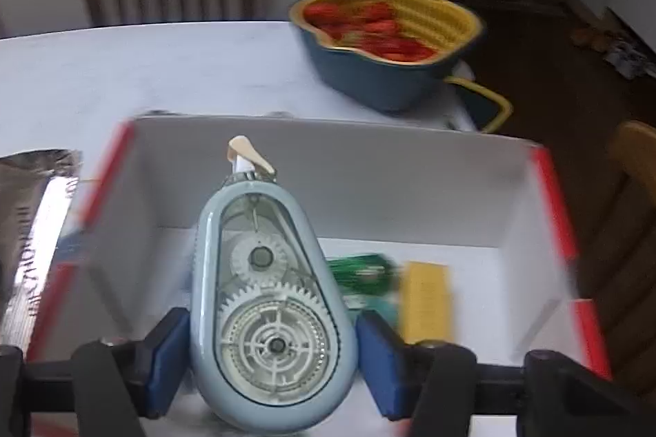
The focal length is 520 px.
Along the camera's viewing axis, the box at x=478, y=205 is 35.4 cm out.
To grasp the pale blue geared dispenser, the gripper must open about 4.0 cm.
